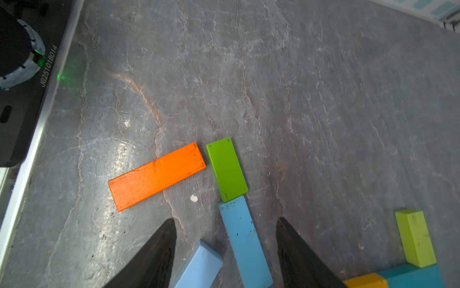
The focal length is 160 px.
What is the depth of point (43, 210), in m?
0.15
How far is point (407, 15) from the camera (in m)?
0.32
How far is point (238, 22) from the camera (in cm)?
23.2
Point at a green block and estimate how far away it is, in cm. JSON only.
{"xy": [227, 170], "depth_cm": 17.5}
